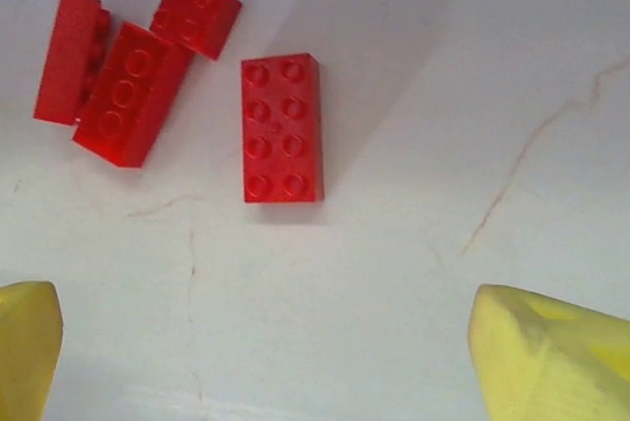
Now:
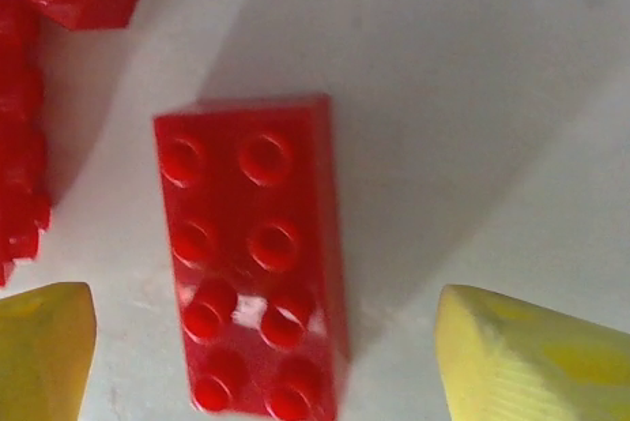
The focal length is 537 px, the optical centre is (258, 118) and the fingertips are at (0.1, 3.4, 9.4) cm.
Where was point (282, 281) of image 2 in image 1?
[296, 125]
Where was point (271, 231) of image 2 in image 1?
[293, 102]
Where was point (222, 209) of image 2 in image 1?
[270, 94]
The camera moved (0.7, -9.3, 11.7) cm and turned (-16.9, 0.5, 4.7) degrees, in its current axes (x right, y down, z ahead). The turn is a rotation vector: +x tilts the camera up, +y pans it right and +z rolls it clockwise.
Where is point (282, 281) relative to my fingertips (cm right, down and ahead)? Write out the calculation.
Match in image 1: (296, 125)
Lens distortion: small
With the camera's turn undone = (296, 125) rotated by (16.9, -0.5, -4.7) degrees = (286, -40)
Disparity in y = -40 - 281 = -321 px
Pixels from centre = -40 - 118 = -158 px
Depth = (focal length * move down - pixels from centre * move ahead) / disparity = (537 * (-9.3) - (-158) * 11.7) / (-321) = (-4994.1 - (-1848.6)) / (-321) = -3145.5 / (-321) = 9.8 cm
Right of the camera = (x - centre x) * depth / focal length = (282 - 258) * 9.8 / 537 = 0.4 cm
Down from the camera = (y - centre y) * depth / focal length = (281 - 118) * 9.8 / 537 = 3.0 cm
Offset = (right, down, depth) - fingertips = (0.4, 3.0, 9.8) - (0.1, 3.4, 9.4) = (0.3, -0.4, 0.4) cm
Between the fingers? maybe
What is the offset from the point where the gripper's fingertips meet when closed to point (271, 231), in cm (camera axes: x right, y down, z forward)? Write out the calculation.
Match in image 1: (293, 102)
Lens distortion: small
With the camera's turn undone = (293, 102) rotated by (16.9, -0.5, -4.7) degrees = (282, -65)
Disparity in y = -65 - 231 = -296 px
Pixels from centre = -65 - 118 = -183 px
Depth = (focal length * move down - pixels from centre * move ahead) / disparity = (537 * (-9.3) - (-183) * 11.7) / (-296) = (-4994.1 - (-2141.1)) / (-296) = -2853 / (-296) = 9.6 cm
Right of the camera = (x - centre x) * depth / focal length = (271 - 258) * 9.6 / 537 = 0.2 cm
Down from the camera = (y - centre y) * depth / focal length = (231 - 118) * 9.6 / 537 = 2.0 cm
Offset = (right, down, depth) - fingertips = (0.2, 2.0, 9.6) - (0.1, 3.4, 9.4) = (0.1, -1.4, 0.2) cm
Between the fingers? maybe
